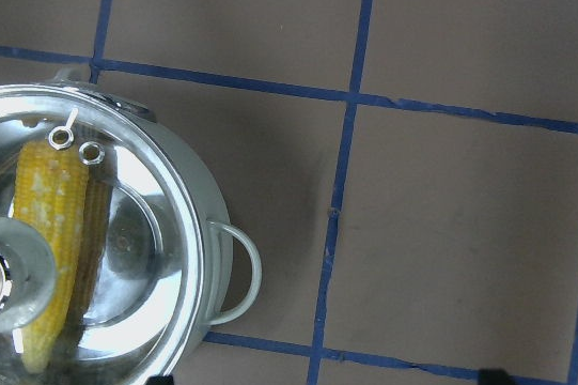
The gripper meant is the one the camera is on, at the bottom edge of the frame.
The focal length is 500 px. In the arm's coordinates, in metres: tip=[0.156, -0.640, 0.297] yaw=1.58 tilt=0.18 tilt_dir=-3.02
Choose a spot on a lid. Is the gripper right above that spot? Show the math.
Lid: pixel (74, 261)
Going straight down, the gripper lands at: (308, 286)
Gap right in the picture ≈ -0.184 m
Gap up in the picture ≈ 0.032 m
Picture right, in the arm's axes = (cos(yaw), sin(yaw)) = (cos(1.58), sin(1.58)) = (-0.009, 1.000)
Picture up, in the arm's axes = (-sin(yaw), cos(yaw)) = (-1.000, -0.009)
Move = gap right × picture right + gap up × picture up = -0.184 × (-0.009, 1.000) + 0.032 × (-1.000, -0.009) = (-0.030, -0.184) m
Target = tip + move = (0.156, -0.640) + (-0.030, -0.184) = (0.126, -0.824) m
Distance to move = √((-0.030)² + (-0.184)²) = 0.186 m
Lined up (within 0.02 m)? 0.186 ≥ 0.02, so no
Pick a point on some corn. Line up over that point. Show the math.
Corn: pixel (52, 175)
Going straight down, the gripper lands at: (308, 286)
Gap right in the picture ≈ -0.191 m
Gap up in the picture ≈ 0.097 m
Picture right, in the arm's axes = (cos(yaw), sin(yaw)) = (cos(1.58), sin(1.58)) = (-0.009, 1.000)
Picture up, in the arm's axes = (-sin(yaw), cos(yaw)) = (-1.000, -0.009)
Move = gap right × picture right + gap up × picture up = -0.191 × (-0.009, 1.000) + 0.097 × (-1.000, -0.009) = (-0.095, -0.192) m
Target = tip + move = (0.156, -0.640) + (-0.095, -0.192) = (0.061, -0.832) m
Distance to move = √((-0.095)² + (-0.192)²) = 0.214 m
Already lined up (within 0.02 m)? 0.214 ≥ 0.02, so no
